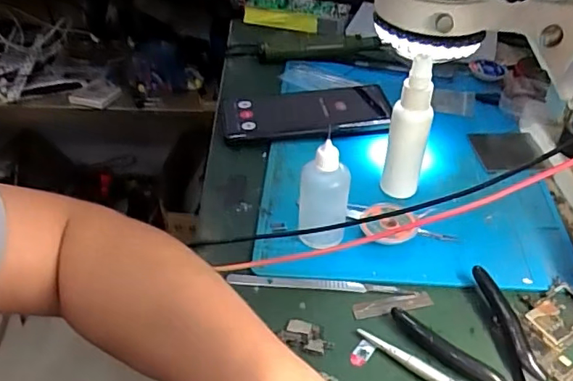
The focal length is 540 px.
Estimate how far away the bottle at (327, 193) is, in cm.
38.6
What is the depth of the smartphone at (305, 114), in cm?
53.8
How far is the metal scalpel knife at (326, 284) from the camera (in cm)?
38.5
